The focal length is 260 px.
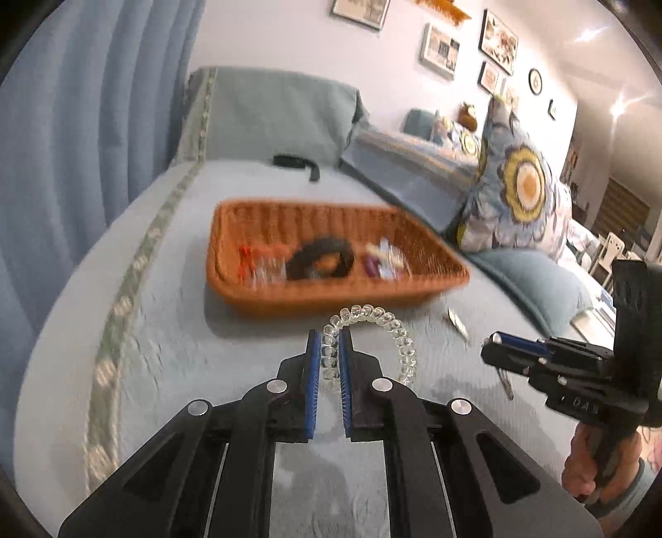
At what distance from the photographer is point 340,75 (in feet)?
3.427

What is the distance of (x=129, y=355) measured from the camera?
0.553 feet

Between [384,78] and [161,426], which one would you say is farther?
[384,78]

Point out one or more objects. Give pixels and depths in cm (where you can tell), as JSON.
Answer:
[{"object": "black watch band", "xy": [321, 261]}, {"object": "floral cushion", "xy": [517, 199], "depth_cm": 43.4}, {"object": "black strap", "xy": [296, 164], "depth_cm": 95.5}, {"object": "brown wicker basket", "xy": [331, 296], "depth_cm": 20.4}, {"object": "clear beaded bracelet", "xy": [397, 331]}]

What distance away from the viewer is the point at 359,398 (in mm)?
75

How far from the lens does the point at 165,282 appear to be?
0.256m

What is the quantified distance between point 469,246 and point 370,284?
40.7cm

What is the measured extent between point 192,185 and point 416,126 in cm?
128.2

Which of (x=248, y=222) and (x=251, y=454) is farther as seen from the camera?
(x=248, y=222)

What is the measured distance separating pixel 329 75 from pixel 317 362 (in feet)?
4.654

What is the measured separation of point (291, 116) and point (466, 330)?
1081mm

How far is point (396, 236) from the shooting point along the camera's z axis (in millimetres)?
400

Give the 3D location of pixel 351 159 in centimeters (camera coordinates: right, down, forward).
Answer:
(9.0, -50.1, 104.6)

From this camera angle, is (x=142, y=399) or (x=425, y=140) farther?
(x=425, y=140)

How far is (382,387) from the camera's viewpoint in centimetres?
7.8

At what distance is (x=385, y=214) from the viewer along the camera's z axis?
0.397 meters

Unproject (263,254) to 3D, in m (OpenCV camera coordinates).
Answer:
(-0.085, -0.024, 0.317)

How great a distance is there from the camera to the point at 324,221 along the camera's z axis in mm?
367
